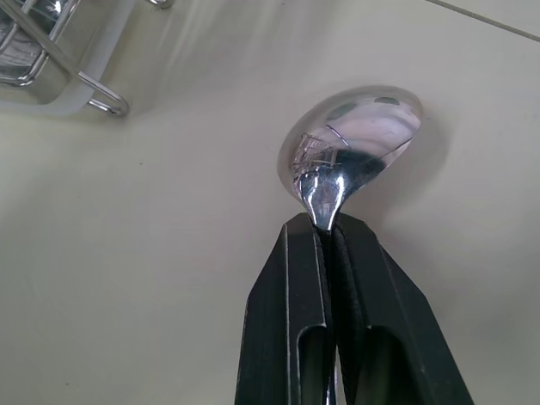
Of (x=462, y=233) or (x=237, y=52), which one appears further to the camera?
(x=237, y=52)

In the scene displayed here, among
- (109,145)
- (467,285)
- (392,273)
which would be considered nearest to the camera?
(392,273)

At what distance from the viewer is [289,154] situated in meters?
0.100

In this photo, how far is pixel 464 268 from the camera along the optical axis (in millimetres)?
92

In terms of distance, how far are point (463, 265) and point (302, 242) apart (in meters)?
0.049

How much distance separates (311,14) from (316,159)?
7.6 cm

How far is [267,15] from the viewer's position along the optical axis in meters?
0.139

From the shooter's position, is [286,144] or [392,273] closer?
[392,273]

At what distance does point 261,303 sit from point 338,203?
3.6 cm

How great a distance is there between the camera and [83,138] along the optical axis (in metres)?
0.129

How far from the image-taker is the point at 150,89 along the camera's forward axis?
133 mm

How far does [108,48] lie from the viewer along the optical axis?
12.8 centimetres

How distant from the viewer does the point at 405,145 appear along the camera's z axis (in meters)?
0.098

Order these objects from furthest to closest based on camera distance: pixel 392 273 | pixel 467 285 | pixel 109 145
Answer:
pixel 109 145, pixel 467 285, pixel 392 273

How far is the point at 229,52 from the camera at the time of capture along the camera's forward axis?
13.5cm

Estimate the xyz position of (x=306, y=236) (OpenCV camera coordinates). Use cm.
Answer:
(0.9, 0.8, 8.0)

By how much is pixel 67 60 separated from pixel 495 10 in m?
0.151

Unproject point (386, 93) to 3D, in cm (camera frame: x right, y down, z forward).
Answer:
(3.6, -3.4, 10.5)

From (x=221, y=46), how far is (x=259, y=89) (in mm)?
29

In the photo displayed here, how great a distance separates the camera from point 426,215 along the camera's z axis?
0.324 feet

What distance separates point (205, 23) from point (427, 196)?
0.371ft

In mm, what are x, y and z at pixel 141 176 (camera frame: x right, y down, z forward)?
(-46, -9, 121)
